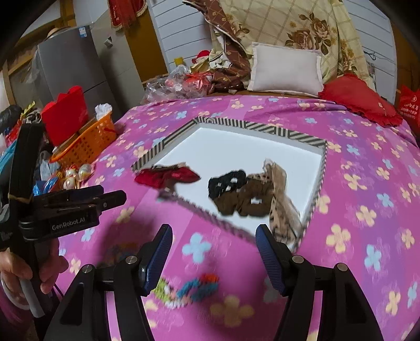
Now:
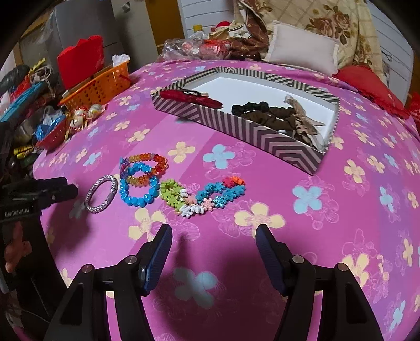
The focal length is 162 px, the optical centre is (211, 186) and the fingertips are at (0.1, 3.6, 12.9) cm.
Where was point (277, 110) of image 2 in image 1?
[253, 185]
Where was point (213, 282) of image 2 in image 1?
out of view
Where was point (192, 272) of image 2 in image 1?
out of view
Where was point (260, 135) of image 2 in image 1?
[233, 229]
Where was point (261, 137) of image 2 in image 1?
[234, 230]
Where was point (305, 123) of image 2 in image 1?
[280, 206]
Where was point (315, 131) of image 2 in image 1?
[288, 223]
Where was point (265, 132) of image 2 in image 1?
[236, 229]
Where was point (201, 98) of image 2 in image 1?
[178, 173]
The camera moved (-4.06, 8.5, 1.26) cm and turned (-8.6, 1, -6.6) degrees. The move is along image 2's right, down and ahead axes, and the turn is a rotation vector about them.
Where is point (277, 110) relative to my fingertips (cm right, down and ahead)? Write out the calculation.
Match in image 1: (253, 185)
Lens distortion: too large to triangulate
Depth by eye: about 20.5 cm
Right of the camera: about 9.6 cm
Down from the camera: about -11.2 cm
Offset = (right, down, depth) - fingertips = (9.6, -11.2, 20.5) - (0.1, 3.6, 12.9) = (9.5, -14.8, 7.6) cm
Between the fingers? no
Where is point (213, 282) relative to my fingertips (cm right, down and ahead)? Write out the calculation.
Match in image 1: out of view, so can't triangulate
Depth by eye: about 11.7 cm
Right of the camera: about 0.2 cm
Down from the camera: about 7.9 cm
Offset = (right, down, depth) - fingertips = (0.2, 7.9, 11.7) - (0.1, 3.6, 12.9) = (0.1, 4.3, -1.2) cm
Between the fingers? no
